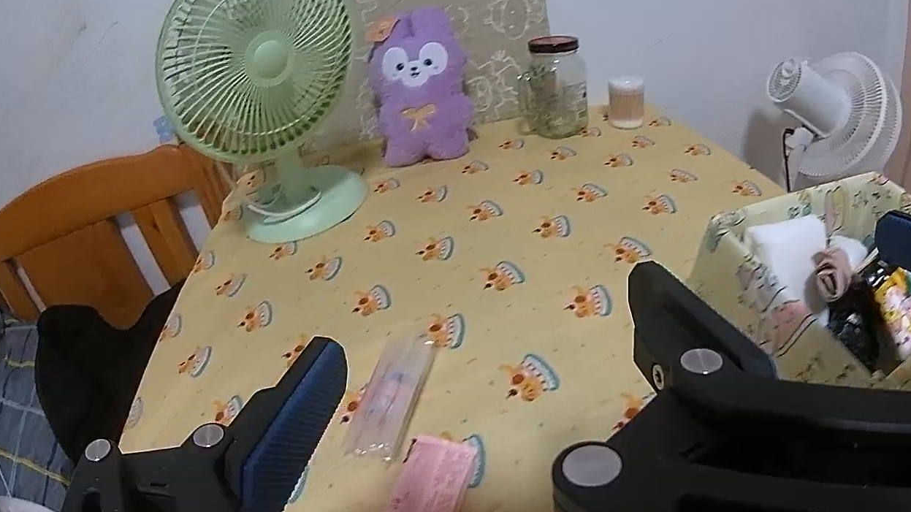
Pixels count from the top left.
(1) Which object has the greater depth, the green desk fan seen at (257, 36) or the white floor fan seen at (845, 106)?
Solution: white floor fan
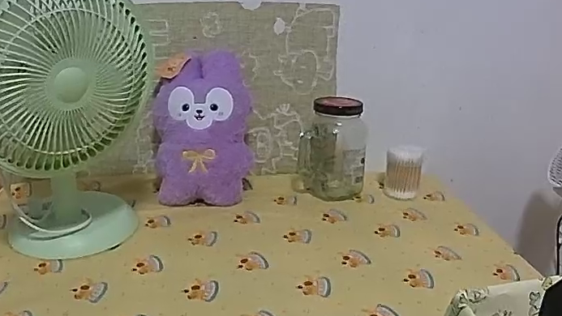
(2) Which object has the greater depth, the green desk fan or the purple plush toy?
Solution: purple plush toy
